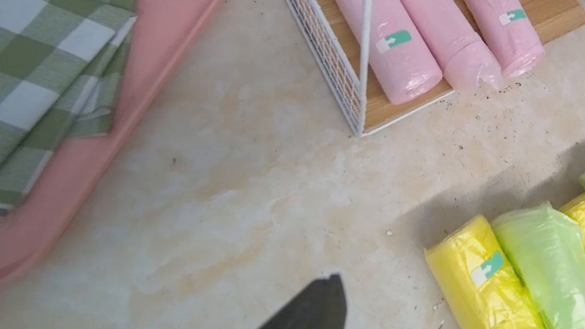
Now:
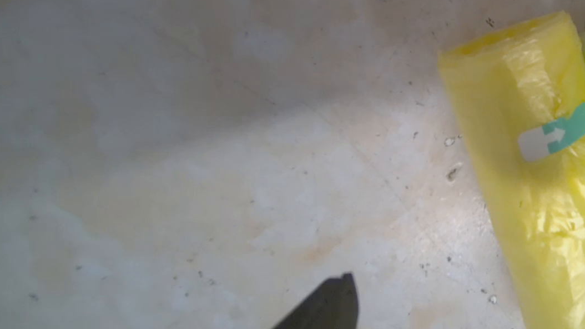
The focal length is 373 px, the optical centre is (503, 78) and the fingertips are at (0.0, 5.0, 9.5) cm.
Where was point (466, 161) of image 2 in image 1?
[446, 316]
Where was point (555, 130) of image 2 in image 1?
[487, 266]
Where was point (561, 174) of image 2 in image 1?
[494, 286]
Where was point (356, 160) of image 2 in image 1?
out of view
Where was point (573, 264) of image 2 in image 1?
out of view
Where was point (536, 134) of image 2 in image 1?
[478, 271]
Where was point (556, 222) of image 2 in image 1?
[499, 316]
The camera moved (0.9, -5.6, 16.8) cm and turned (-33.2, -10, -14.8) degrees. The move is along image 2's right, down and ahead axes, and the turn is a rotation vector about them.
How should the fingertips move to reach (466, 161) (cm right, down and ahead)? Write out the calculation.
Same point in image 1: (446, 316)
Lens distortion: small, but non-square pixels can throw off triangulation
Depth ≈ 16.6 cm
Right of the camera ≈ -1.7 cm
Down from the camera ≈ 3.4 cm
Offset = (right, down, depth) - fingertips = (-1.7, 3.4, 16.6) - (0.0, 5.0, 9.5) = (-1.7, -1.6, 7.1) cm
Between the fingers? no
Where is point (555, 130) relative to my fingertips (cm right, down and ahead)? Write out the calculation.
Same point in image 1: (487, 266)
Lens distortion: small, but non-square pixels can throw off triangulation
Depth ≈ 12.2 cm
Right of the camera = (x - centre x) · depth / focal length = (555 - 503) · 12.2 / 373 = 1.7 cm
Down from the camera = (y - centre y) · depth / focal length = (130 - 78) · 12.2 / 373 = 1.7 cm
Offset = (right, down, depth) - fingertips = (1.7, 1.7, 12.2) - (0.0, 5.0, 9.5) = (1.7, -3.3, 2.7) cm
Between the fingers? no
